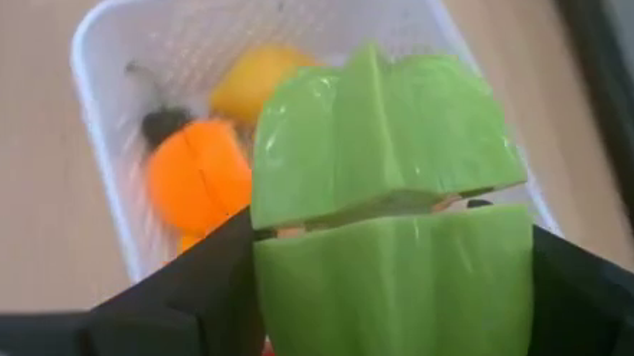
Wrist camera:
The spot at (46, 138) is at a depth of 246 mm.
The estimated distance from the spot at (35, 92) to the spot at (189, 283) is 238 mm.
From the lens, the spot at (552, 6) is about 321 mm away.
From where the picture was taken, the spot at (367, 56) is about 84 mm away.
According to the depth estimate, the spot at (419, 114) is 79 mm from the camera.
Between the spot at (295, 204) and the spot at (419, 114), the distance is 26 mm.
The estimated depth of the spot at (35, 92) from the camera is 251 mm.
